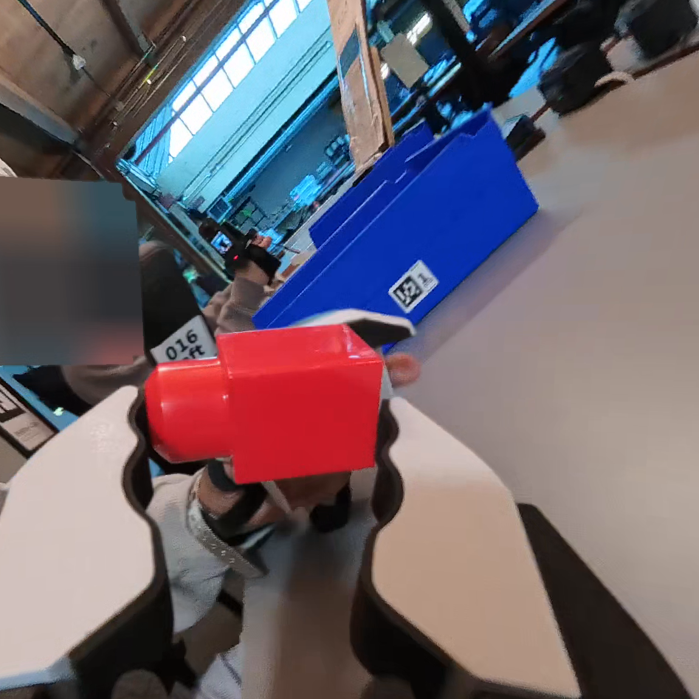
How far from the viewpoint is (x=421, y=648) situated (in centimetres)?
6.4

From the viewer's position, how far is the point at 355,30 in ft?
4.247

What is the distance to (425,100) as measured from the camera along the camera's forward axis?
4.064m

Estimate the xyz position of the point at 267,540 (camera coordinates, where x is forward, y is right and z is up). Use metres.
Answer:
(0.348, -0.063, -0.146)

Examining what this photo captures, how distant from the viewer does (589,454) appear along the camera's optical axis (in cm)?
22.3

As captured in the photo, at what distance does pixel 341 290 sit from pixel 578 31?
0.474 m

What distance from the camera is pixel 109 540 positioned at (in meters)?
0.071

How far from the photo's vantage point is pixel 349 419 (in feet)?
0.403

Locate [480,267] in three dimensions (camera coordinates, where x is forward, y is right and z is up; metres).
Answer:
(0.504, 0.115, 0.069)

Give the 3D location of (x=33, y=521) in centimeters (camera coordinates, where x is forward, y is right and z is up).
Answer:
(7.2, -5.4, -2.9)

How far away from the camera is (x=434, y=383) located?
0.375 metres

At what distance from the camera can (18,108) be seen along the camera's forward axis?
411.2 cm

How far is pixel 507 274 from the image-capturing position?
446 millimetres
